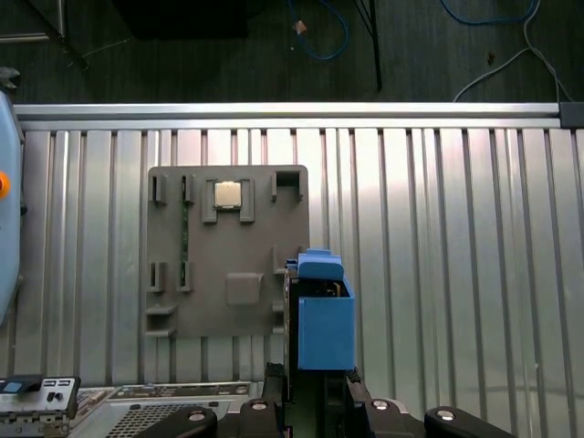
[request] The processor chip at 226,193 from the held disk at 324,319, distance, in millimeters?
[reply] 349 mm
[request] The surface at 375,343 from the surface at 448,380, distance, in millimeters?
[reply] 106 mm
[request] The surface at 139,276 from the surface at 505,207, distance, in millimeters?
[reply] 493 mm
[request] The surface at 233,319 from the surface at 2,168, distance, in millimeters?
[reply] 329 mm
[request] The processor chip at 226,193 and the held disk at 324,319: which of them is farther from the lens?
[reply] The processor chip
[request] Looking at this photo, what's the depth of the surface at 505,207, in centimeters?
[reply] 48.7 cm
